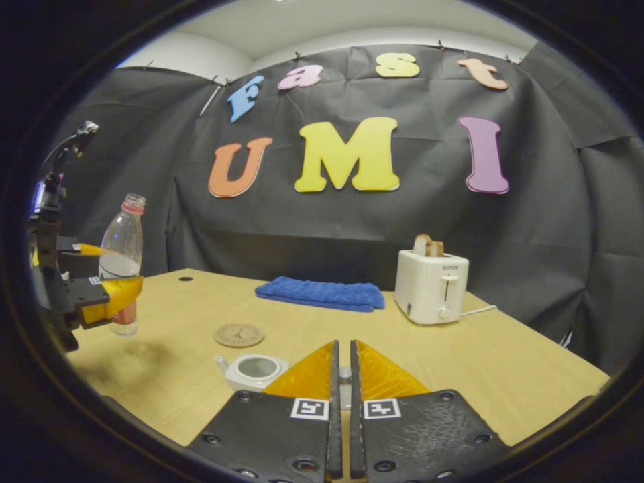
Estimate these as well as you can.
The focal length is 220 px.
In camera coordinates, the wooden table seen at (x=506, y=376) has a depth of 0.18 m.
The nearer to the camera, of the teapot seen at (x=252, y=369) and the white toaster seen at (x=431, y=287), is the teapot.
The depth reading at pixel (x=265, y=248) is 0.81 m.
